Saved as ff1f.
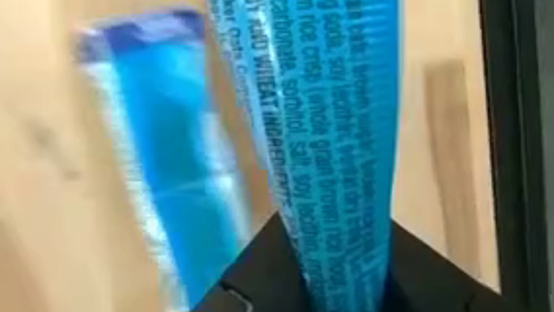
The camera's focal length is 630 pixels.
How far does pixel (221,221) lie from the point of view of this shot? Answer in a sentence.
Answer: That's 19.3cm.
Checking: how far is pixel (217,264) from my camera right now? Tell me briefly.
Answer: Approximately 19.3cm.
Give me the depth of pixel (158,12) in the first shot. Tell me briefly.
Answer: Roughly 19.2cm.
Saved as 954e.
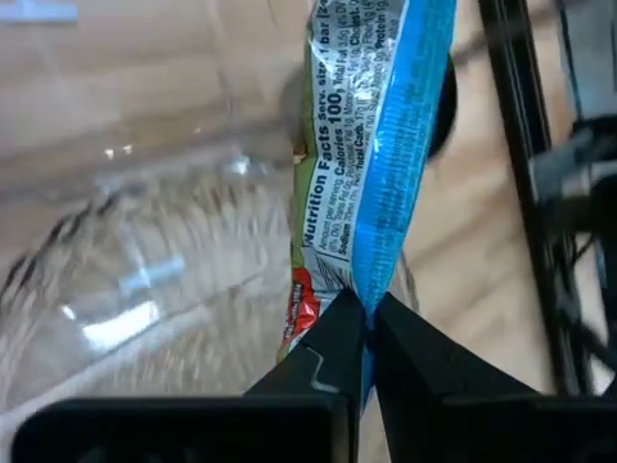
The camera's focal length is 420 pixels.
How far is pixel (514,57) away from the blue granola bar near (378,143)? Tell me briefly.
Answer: 52.3cm or so.
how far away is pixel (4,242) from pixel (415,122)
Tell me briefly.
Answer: Around 25.0cm, point to point.
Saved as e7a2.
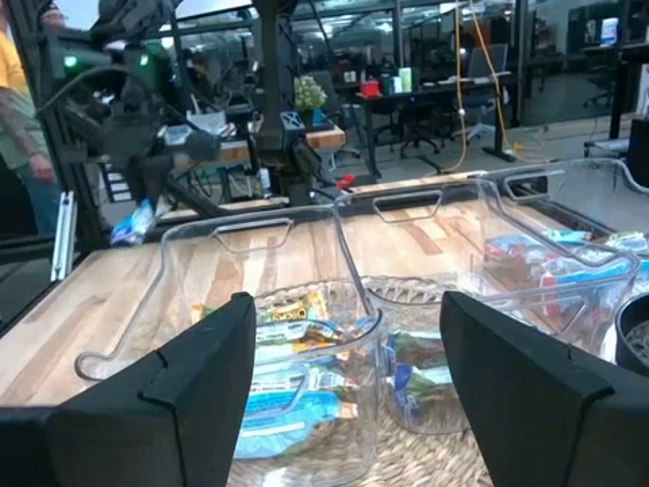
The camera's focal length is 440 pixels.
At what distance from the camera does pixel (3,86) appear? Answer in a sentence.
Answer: The depth is 159.2cm.
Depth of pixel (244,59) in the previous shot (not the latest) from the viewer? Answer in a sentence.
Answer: I'd say 32.4cm.
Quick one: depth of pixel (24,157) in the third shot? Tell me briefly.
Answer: 168.3cm.
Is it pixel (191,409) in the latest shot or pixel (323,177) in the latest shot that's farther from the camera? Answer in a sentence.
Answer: Pixel (323,177) in the latest shot is more distant.
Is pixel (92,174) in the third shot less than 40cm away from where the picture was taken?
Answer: No.
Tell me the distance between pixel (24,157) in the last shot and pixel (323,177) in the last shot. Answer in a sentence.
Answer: I get 148.6cm.
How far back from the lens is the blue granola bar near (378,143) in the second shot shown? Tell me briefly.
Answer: About 9.7cm from the camera.
